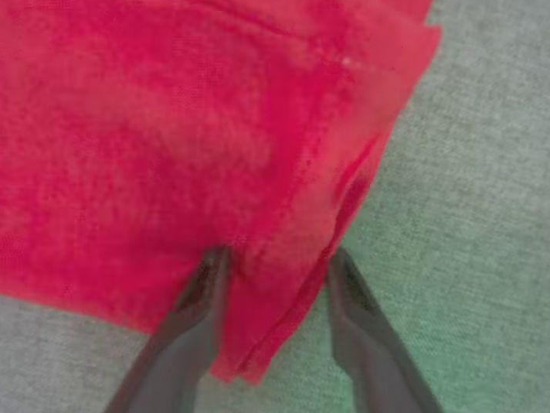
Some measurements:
[request] Distance of the spot at (535,237) relative to the spot at (121,144) (millimetres)?
[reply] 102 mm
[request] From this vantage point, how far off is the spot at (535,237) (millimetres)?
[reply] 96 mm
[request] If I'm looking through this camera, how far away is the spot at (412,217) (millimetres)?
[reply] 94 mm
[request] Using depth, how far is the spot at (327,224) from the spot at (424,315) (millimetres)?
[reply] 37 mm
[request] Where along the depth axis is the spot at (424,315), counting from the camera (millimetres)?
[reply] 97 mm
[request] How far is the spot at (121,144) from me, looking through this camera (millimetres)?
[reply] 83 mm
[request] camera to the spot at (547,86) distance pls
In millimetres, please.
[reply] 93 mm
